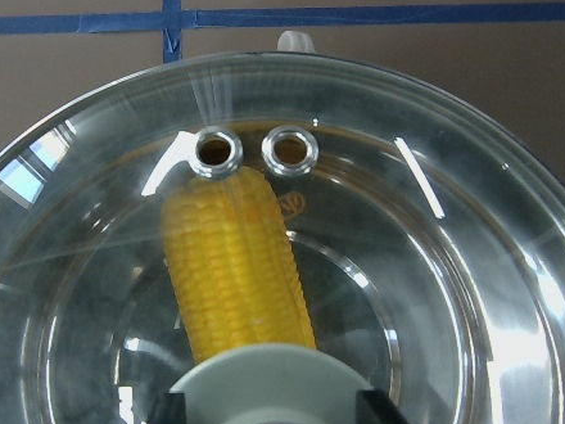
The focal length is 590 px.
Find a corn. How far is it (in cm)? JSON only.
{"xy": [231, 266], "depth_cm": 21.9}
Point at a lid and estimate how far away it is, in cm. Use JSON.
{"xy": [457, 279], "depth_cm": 23.2}
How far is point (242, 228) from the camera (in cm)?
22.1
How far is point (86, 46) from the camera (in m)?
0.322
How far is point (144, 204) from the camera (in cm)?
23.1
